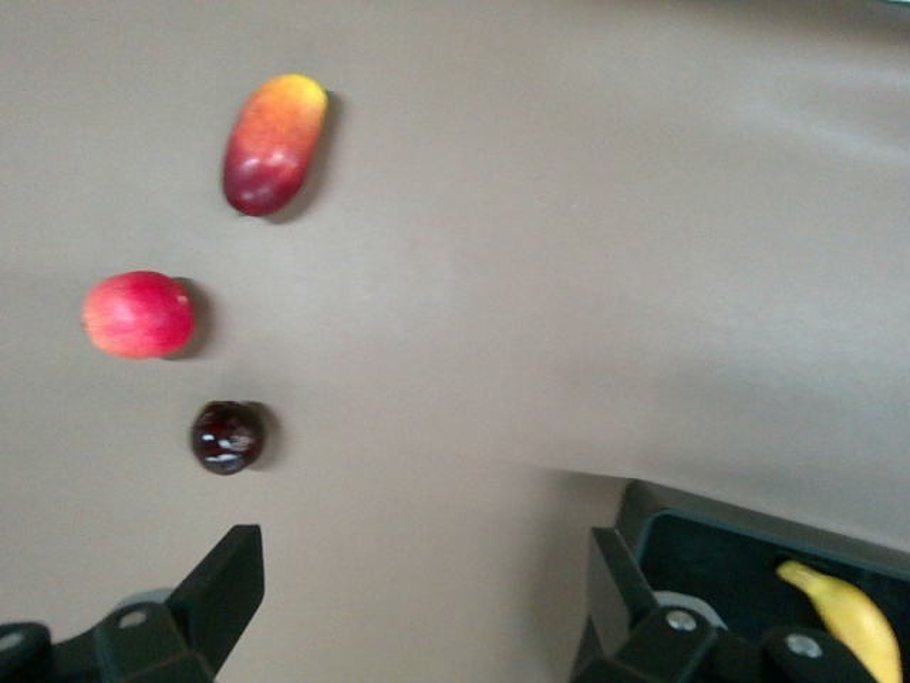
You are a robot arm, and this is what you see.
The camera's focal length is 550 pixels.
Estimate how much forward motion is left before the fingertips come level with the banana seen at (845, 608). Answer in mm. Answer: Around 245 millimetres to go.
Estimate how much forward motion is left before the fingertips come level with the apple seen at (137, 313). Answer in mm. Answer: Around 281 millimetres to go.
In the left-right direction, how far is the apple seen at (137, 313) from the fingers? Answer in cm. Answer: Probably 24.9 centimetres to the left.
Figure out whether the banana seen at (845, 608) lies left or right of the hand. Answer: The answer is right.
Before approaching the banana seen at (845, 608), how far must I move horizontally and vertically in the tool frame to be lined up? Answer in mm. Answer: The gripper should go 308 millimetres to the right and 161 millimetres down.
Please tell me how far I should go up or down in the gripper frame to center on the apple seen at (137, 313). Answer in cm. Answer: The TCP, moving up or down in the tool frame to center on the apple seen at (137, 313), needs to go 6.5 centimetres up.
